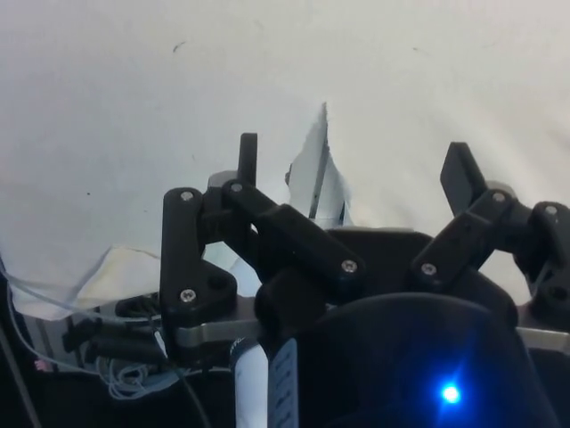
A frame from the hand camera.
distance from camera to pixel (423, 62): 21.2 in.
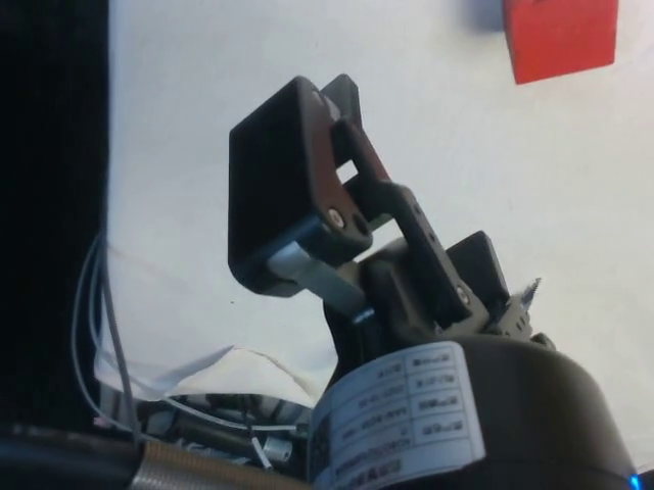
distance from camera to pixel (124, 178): 18.6 in.
